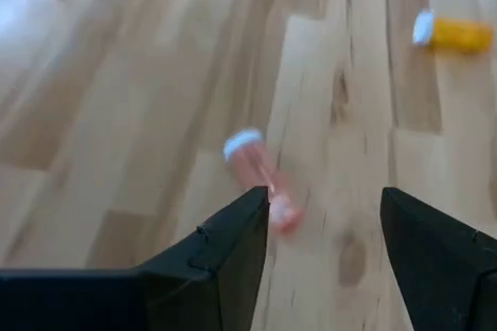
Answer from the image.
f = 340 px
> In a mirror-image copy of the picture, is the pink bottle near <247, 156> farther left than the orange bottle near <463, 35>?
No.
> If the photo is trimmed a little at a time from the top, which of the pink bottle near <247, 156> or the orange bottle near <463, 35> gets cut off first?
The orange bottle.
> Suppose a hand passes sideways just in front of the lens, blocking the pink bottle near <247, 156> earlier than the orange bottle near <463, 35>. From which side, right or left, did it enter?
Left.
